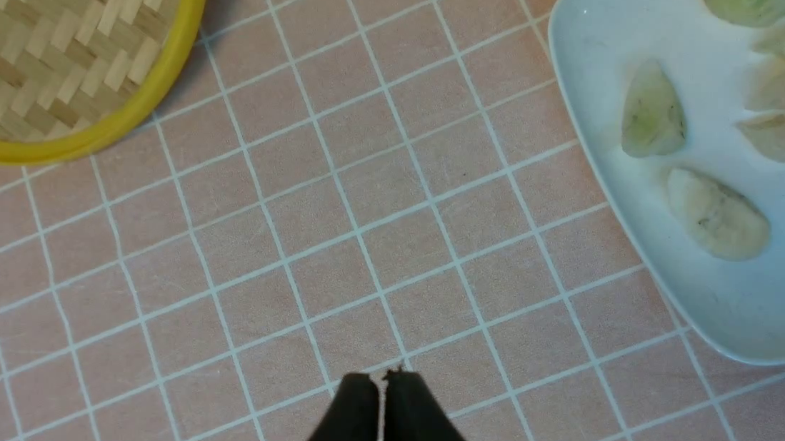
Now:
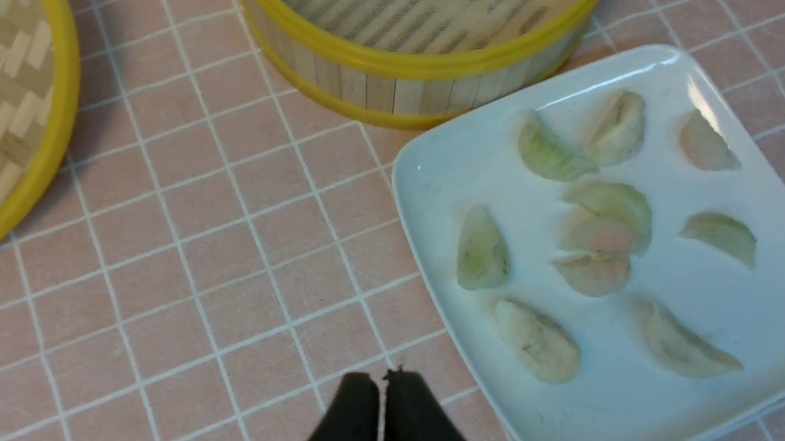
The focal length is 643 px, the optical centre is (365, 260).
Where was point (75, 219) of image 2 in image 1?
[212, 96]
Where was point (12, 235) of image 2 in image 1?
[154, 114]
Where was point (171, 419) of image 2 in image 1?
[316, 295]
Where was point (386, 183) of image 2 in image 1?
[539, 39]
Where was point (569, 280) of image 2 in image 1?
[757, 145]
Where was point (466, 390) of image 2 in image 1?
[627, 269]
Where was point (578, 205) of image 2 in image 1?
[774, 55]
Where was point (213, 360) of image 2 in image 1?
[354, 238]
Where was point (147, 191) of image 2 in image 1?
[281, 63]
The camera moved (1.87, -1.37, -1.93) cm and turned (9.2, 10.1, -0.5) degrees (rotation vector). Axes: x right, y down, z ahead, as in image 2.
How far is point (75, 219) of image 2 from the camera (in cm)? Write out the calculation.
Match in image 1: (212, 96)
Lens distortion: small
With the camera's turn undone = (212, 96) rotated by (-9.2, -10.1, 0.5) degrees = (93, 195)
Disparity in y = 195 - 219 = -24 px
Pixels from centre = 195 - 260 = -65 px
Depth = (focal length * move down - pixels from centre * move ahead) / disparity = (643 * (-1.37) - (-65) * (-1.93)) / (-24) = (-880.91 - 125.45) / (-24) = -1006.36 / (-24) = 41.9 cm
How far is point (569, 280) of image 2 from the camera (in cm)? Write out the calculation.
Match in image 1: (757, 145)
Lens distortion: small
With the camera's turn undone = (757, 145) rotated by (-9.2, -10.1, 0.5) degrees = (611, 257)
Disparity in x = 611 - 569 = 42 px
Pixels from centre = 611 - 365 = 246 px
Depth = (focal length * move right - pixels from centre * move ahead) / disparity = (643 * 1.87 - 246 * (-1.93)) / 42 = (1202.41 - (-474.78)) / 42 = 1677.19 / 42 = 39.9 cm
